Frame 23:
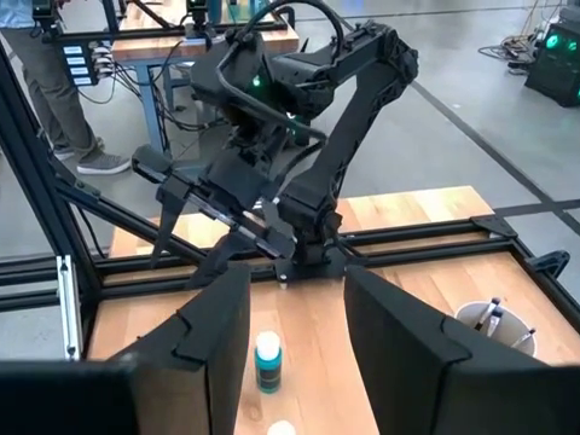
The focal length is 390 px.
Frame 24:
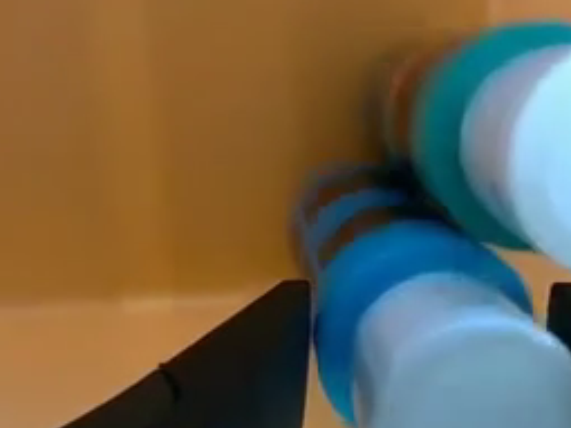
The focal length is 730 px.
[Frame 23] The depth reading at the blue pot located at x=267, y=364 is 470 mm.
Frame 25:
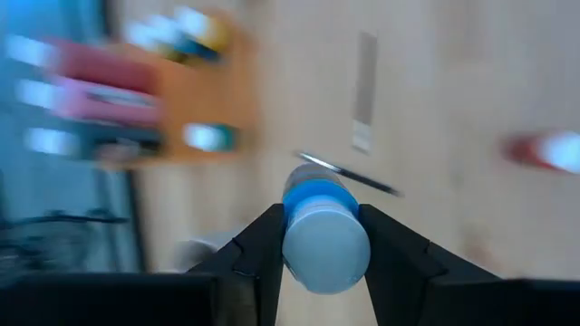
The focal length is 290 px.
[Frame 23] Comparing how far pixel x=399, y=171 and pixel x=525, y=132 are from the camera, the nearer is pixel x=399, y=171.
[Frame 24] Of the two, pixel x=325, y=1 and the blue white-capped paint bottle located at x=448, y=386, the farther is pixel x=325, y=1.
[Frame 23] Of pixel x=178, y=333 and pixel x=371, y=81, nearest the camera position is pixel x=178, y=333.
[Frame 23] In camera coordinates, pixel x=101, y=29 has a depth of 1659 mm.
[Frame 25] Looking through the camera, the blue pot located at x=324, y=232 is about 89 mm away.
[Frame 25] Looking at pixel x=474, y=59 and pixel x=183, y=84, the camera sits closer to pixel x=474, y=59.
